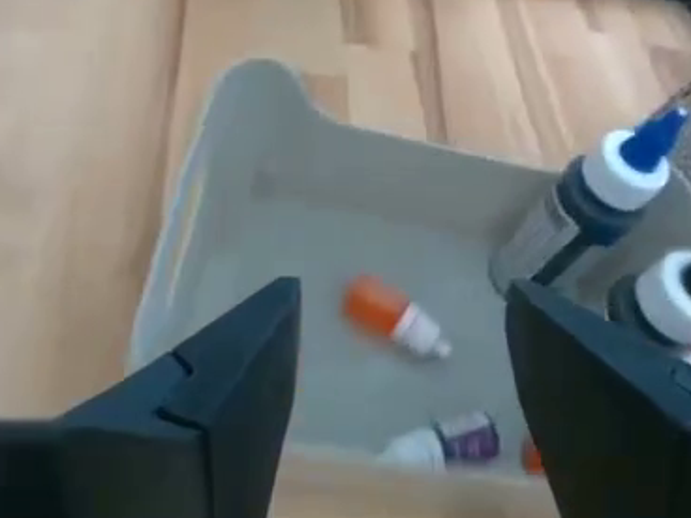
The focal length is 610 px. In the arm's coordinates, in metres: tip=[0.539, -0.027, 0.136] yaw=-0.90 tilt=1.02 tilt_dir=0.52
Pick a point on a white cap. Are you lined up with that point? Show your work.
White cap: pixel (624, 186)
Going straight down, the gripper lands at: (297, 479)
Error right in the image ≈ 0.097 m
Error up in the image ≈ 0.081 m
Image right, in the arm's axes = (cos(yaw), sin(yaw)) = (cos(-0.90), sin(-0.90)) = (0.622, -0.783)
Image up, in the arm's axes = (-sin(yaw), cos(yaw)) = (0.783, 0.622)
Move = error right × image right + error up × image up = 0.097 × (0.622, -0.783) + 0.081 × (0.783, 0.622) = (0.124, -0.026) m
New position = tip + move = (0.539, -0.027) + (0.124, -0.026) = (0.663, -0.053) m
Distance to move = √(0.124² + (-0.026)²) = 0.127 m
Lined up (within 0.02 m)? 0.127 ≥ 0.02, so no
